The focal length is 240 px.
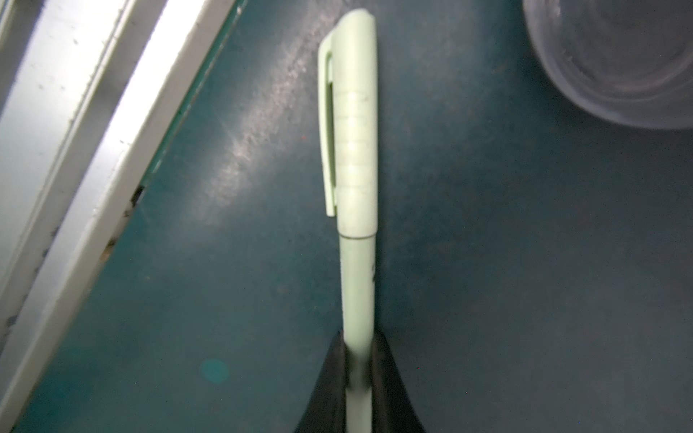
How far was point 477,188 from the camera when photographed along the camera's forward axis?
0.085 meters

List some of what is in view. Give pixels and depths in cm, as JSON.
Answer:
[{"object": "pale green pen", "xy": [358, 284], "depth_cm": 7.8}]

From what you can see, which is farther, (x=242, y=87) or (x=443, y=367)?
(x=443, y=367)

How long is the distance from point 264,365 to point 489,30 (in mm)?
139

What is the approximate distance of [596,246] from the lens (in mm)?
89

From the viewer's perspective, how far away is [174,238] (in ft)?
0.289

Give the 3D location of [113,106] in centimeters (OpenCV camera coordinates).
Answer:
(-8.2, -3.2, 8.1)

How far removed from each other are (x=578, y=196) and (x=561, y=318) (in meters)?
0.046

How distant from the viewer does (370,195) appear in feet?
0.240

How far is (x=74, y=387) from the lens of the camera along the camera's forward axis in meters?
0.102

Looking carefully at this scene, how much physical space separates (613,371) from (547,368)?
2.8 cm

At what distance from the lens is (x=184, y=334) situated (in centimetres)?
9.7

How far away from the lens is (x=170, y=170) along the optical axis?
8.3 cm

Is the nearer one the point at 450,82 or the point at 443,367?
the point at 450,82

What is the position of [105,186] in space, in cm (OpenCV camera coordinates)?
(-8.9, -0.7, 8.5)

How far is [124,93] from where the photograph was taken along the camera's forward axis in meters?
0.080

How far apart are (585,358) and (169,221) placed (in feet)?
0.556

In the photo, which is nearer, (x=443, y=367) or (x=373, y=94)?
(x=373, y=94)
